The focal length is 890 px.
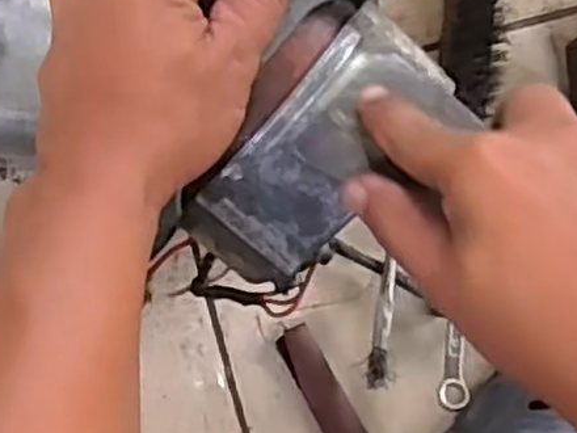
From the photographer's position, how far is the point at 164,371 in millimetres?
577

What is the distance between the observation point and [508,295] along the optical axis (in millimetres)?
270

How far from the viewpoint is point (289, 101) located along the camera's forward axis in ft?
1.182

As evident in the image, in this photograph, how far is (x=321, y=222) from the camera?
0.377 m

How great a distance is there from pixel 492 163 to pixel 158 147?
110 millimetres

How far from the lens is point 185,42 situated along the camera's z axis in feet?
1.025

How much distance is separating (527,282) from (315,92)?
13.1 cm

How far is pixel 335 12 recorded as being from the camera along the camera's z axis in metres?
0.373

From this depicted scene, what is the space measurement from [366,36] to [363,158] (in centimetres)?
5.8

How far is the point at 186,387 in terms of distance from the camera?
22.88 inches

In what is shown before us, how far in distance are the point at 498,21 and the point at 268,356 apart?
0.264m

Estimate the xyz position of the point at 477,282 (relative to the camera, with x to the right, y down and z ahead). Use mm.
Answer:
(56, 20, 275)

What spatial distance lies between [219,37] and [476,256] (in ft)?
0.399

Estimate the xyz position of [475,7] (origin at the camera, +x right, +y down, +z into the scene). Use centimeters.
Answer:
(11.9, -13.5, 58.6)

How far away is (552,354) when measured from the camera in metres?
0.263

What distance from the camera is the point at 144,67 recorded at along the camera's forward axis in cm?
30.6

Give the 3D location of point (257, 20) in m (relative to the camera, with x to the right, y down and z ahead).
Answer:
(-0.012, -0.073, 0.329)
